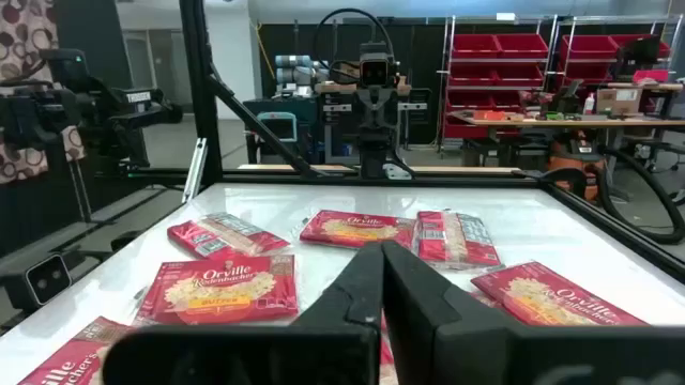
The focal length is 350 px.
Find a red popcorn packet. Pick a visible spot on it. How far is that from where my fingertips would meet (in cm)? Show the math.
Where the fingertips would meet: pixel (377, 253), depth: about 10.9 cm
Red popcorn packet: pixel (237, 290), depth: about 37.4 cm
Ahead = object depth - fingertip depth = 37.4 - 10.9 = 26.5 cm
Right of the fingertips: about -12.6 cm
Down from the fingertips: about 8.6 cm
Distance = sqrt(ahead^2 + right^2 + down^2) = sqrt(26.5^2 + (-12.6)^2 + 8.6^2) = 30.6 cm
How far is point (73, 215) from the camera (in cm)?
247.9
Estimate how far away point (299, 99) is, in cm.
267.1
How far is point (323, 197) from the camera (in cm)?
68.8
